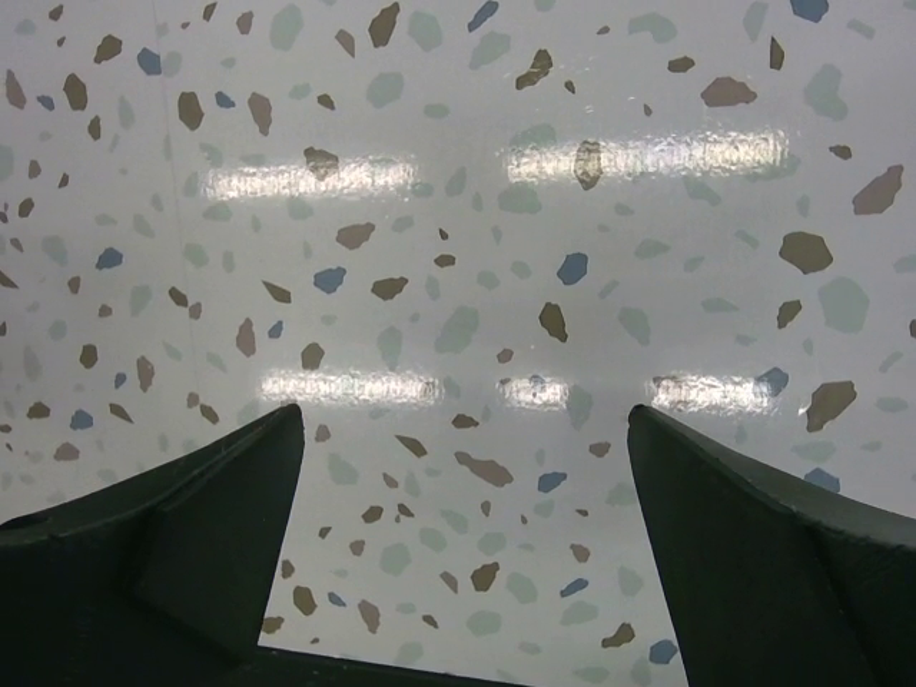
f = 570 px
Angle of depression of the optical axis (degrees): 73 deg
